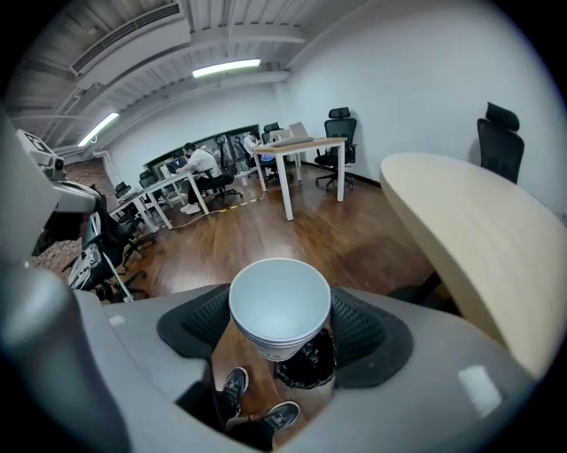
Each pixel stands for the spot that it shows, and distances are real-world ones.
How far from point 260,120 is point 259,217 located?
9.242ft

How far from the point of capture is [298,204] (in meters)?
1.57

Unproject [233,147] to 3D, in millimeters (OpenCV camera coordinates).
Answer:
(-1260, -1986, 3087)

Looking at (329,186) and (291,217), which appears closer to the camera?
(291,217)

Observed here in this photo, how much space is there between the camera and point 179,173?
4.685ft

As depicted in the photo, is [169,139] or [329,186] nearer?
[329,186]

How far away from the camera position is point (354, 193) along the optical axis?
156.1 centimetres

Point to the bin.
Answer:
[306,365]

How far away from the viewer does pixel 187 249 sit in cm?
123.2

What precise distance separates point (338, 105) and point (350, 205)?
1572 millimetres

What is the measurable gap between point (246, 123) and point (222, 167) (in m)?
1.81

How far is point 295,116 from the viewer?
2.47 m

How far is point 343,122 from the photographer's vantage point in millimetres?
1490

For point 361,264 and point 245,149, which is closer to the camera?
point 361,264

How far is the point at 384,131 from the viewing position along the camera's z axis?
115.0cm

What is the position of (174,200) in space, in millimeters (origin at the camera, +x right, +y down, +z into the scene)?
(-2862, -615, 2985)

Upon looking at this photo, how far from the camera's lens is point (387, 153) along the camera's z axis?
1248 mm

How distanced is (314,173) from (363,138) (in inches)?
44.08
